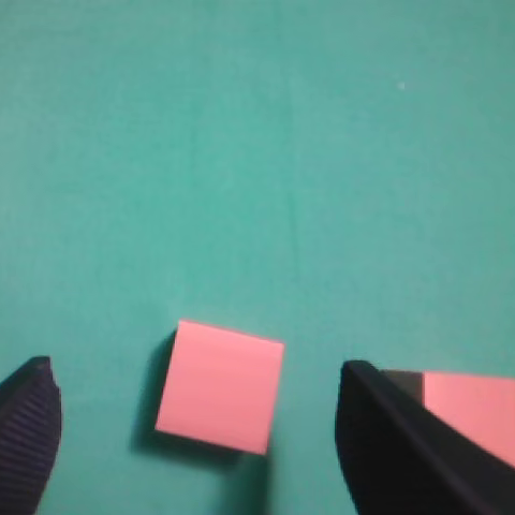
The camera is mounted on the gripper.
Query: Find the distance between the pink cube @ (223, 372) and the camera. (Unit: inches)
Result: 5.5 in
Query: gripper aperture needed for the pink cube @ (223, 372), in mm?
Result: 29 mm
